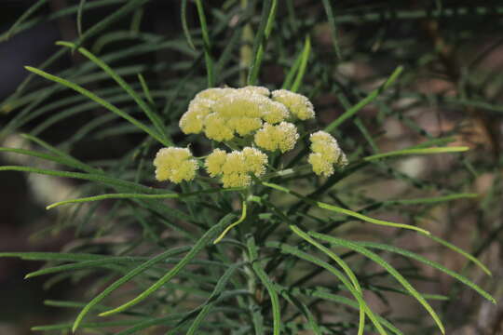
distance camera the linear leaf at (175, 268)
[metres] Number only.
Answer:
0.244
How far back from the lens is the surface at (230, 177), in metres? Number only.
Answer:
0.265
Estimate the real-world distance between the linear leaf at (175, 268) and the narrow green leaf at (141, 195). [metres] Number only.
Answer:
0.027
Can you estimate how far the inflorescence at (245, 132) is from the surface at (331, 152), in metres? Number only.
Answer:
0.031
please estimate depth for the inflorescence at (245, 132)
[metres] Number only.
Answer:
0.274
